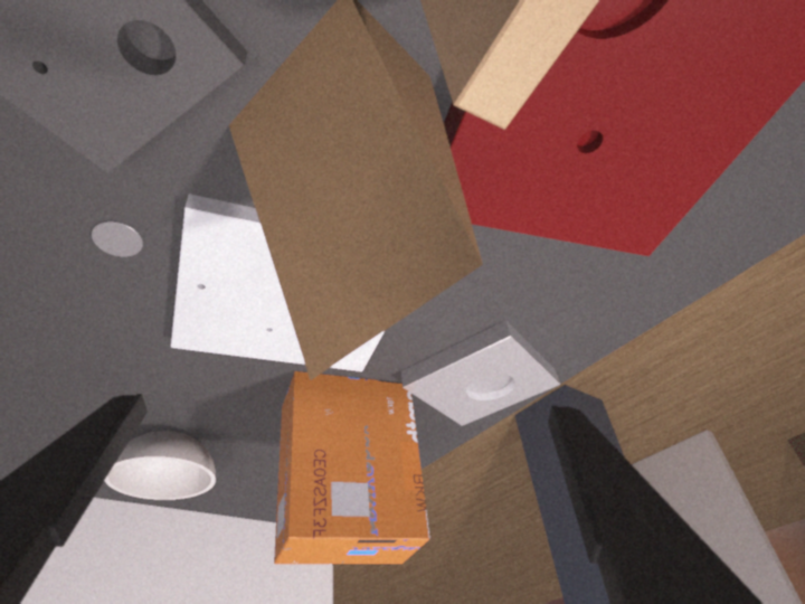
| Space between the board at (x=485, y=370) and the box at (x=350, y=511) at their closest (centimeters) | 0.4 |
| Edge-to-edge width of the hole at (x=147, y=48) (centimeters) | 2.0 |
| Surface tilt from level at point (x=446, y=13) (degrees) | 90 |
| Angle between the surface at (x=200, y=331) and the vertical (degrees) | 90 |
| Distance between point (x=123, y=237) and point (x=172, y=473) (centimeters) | 26.1 |
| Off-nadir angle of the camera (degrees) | 49 |
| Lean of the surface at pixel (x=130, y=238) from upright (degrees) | 90 |
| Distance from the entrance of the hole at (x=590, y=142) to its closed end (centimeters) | 0.6 |
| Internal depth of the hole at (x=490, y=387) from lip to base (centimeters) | 0.6 |
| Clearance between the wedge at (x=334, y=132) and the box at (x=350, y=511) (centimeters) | 16.3 |
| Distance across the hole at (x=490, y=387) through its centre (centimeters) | 3.7 |
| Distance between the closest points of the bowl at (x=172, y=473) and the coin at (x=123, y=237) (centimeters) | 17.7 |
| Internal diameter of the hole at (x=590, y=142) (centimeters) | 1.2 |
